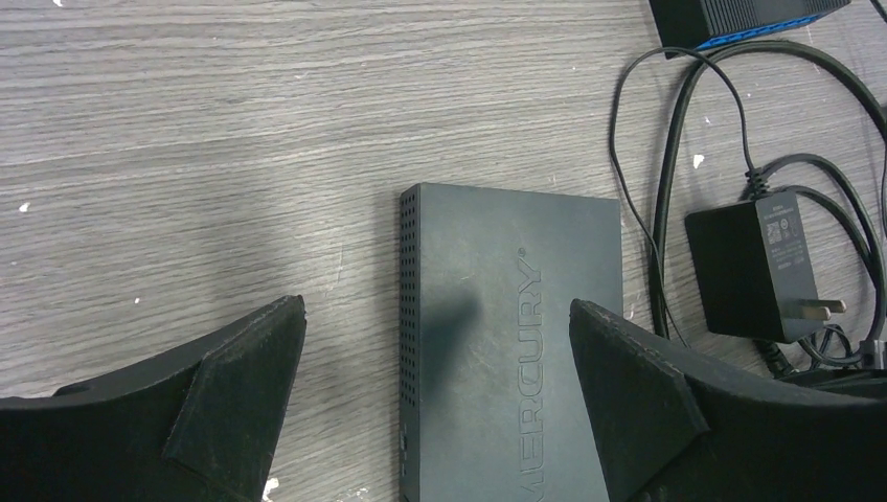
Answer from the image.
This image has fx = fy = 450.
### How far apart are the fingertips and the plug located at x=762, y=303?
Roughly 18 cm

